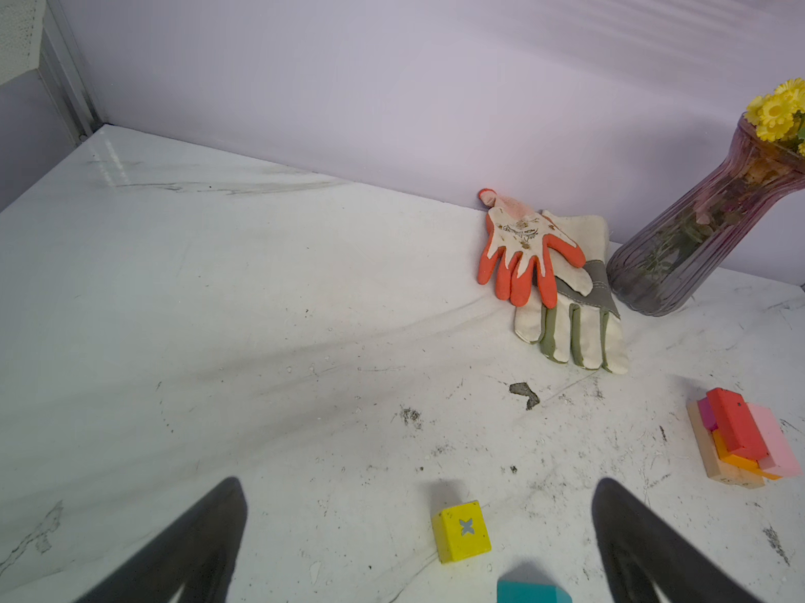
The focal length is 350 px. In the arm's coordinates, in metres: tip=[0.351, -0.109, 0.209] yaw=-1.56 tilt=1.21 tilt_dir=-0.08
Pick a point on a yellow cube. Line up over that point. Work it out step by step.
Yellow cube: at (456, 523)
Where the gripper would land: (352, 583)
Error right in the image ≈ 0.065 m
Error up in the image ≈ 0.029 m
Image right, in the arm's axes = (cos(yaw), sin(yaw)) = (cos(-1.56), sin(-1.56)) = (0.011, -1.000)
Image up, in the arm's axes = (-sin(yaw), cos(yaw)) = (1.000, 0.011)
Move = error right · image right + error up · image up = 0.065 · (0.011, -1.000) + 0.029 · (1.000, 0.011) = (0.030, -0.065) m
Target = tip + move = (0.351, -0.109) + (0.030, -0.065) = (0.381, -0.174) m
Length of the move = √(0.030² + (-0.065)²) = 0.072 m
Lined up to begin with (within 0.02 m)? 0.072 ≥ 0.02, so no
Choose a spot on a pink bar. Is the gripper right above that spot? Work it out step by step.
Pink bar: at (781, 464)
Where the gripper would land: (352, 583)
Error right in the image ≈ 0.379 m
Error up in the image ≈ 0.081 m
Image right, in the arm's axes = (cos(yaw), sin(yaw)) = (cos(-1.56), sin(-1.56)) = (0.011, -1.000)
Image up, in the arm's axes = (-sin(yaw), cos(yaw)) = (1.000, 0.011)
Move = error right · image right + error up · image up = 0.379 · (0.011, -1.000) + 0.081 · (1.000, 0.011) = (0.085, -0.378) m
Target = tip + move = (0.351, -0.109) + (0.085, -0.378) = (0.436, -0.487) m
Length of the move = √(0.085² + (-0.378)²) = 0.387 m
Lined up (within 0.02 m)? 0.387 ≥ 0.02, so no
